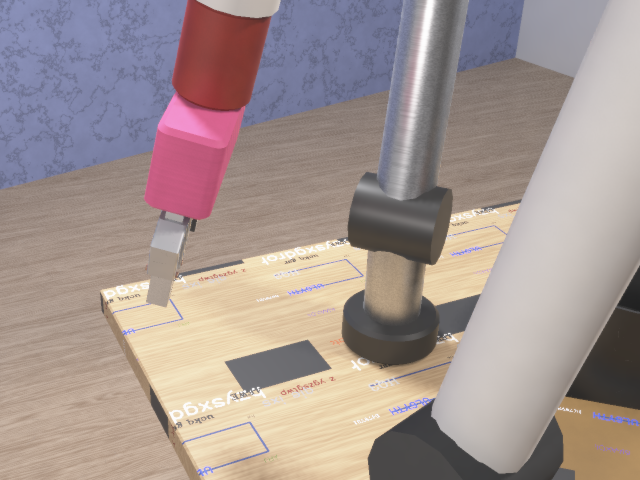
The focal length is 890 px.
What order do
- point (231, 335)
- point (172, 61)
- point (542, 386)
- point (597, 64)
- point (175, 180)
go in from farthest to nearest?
point (172, 61), point (231, 335), point (175, 180), point (542, 386), point (597, 64)

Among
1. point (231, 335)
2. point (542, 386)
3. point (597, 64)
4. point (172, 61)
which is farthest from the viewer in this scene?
point (172, 61)

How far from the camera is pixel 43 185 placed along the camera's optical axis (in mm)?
2872

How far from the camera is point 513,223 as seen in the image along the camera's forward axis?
1.394 feet

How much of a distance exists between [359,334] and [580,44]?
136.21 inches

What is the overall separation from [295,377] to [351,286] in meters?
0.176

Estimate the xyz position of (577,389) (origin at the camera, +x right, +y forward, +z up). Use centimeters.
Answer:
(24.0, 82.7, -13.9)

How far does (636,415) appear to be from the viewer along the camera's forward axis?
0.773 meters

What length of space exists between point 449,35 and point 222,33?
27.5cm

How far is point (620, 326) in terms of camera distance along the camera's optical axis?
775 millimetres

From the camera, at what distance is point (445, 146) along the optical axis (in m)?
3.299

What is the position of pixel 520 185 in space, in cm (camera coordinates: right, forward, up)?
(68.5, 303.3, 18.6)

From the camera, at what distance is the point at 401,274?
0.840 metres

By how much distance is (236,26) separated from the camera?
0.559 m

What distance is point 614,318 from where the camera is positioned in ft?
2.538

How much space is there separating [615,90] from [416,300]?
1.741 feet

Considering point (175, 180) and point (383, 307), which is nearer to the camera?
point (175, 180)

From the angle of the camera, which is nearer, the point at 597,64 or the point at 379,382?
the point at 597,64

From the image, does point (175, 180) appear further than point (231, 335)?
No

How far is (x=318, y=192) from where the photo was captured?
291.7cm

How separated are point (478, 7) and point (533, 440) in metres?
3.722

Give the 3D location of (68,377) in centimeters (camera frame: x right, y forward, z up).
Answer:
(-57.5, 203.0, -31.4)

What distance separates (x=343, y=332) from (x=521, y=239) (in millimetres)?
499
